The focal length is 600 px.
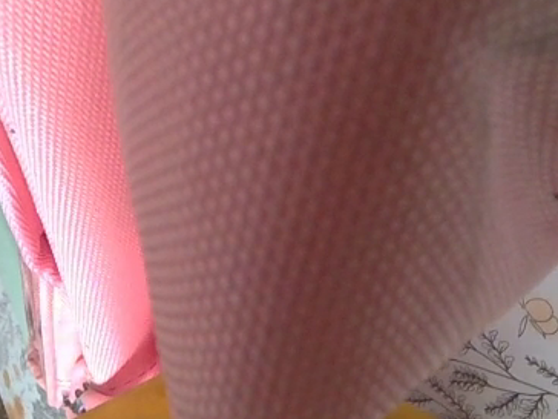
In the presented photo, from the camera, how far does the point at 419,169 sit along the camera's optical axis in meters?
0.052

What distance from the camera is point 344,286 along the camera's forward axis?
54 mm

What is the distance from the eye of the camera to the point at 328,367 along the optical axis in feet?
0.186

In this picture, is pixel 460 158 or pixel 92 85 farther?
pixel 92 85

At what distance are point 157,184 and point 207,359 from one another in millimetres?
17

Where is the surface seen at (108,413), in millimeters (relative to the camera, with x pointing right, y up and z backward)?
(-21, -25, -73)

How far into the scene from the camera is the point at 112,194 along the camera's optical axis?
3.58 inches

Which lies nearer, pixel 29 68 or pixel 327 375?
pixel 327 375

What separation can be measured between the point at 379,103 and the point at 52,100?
0.171 ft

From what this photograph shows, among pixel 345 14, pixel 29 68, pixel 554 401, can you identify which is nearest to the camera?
pixel 345 14

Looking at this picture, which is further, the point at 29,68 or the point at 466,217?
the point at 29,68

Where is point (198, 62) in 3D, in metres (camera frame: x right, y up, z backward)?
(-0.007, 0.012, -0.050)

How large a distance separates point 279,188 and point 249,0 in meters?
0.016

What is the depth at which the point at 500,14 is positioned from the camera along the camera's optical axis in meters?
0.051

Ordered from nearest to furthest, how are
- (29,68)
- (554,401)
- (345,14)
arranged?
(345,14) < (29,68) < (554,401)

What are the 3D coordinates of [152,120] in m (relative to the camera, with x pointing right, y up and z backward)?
(-0.012, 0.008, -0.054)

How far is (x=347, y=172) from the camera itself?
0.167ft

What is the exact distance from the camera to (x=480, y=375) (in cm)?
24.8

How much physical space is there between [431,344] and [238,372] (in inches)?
0.75

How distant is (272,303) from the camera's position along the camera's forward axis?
0.177 feet

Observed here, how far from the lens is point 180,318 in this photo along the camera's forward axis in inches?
2.27
